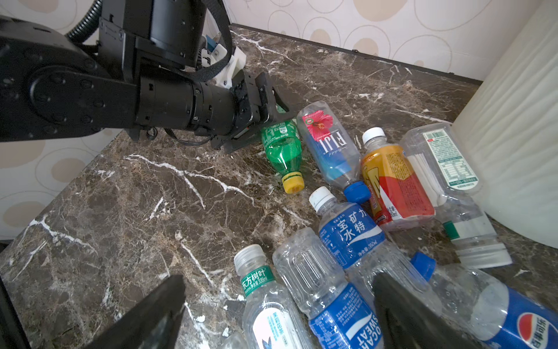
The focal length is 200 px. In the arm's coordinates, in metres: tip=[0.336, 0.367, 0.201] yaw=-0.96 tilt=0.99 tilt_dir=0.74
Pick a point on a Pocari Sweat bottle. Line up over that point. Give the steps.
Pocari Sweat bottle: at (341, 317)
Spot straight below the gripper: (300, 286)
Error right in the picture ~ 0.037 m
Error up in the picture ~ -0.025 m
Picture right, in the arm's axes = (cos(yaw), sin(yaw)) = (cos(-0.96), sin(-0.96)) = (0.574, -0.819)
Picture up, in the arm's axes = (-sin(yaw), cos(yaw)) = (0.819, 0.574)
Move = error right * picture right + error up * picture up = 0.037 * (0.574, -0.819) + (-0.025) * (0.819, 0.574) = (0.001, -0.045) m
Target = tip + move = (0.336, 0.367) + (0.001, -0.045) = (0.337, 0.322) m
Length of the move = sqrt(0.001**2 + (-0.045)**2) = 0.045 m
Lined up to begin with (within 0.02 m)? 0.045 >= 0.02, so no
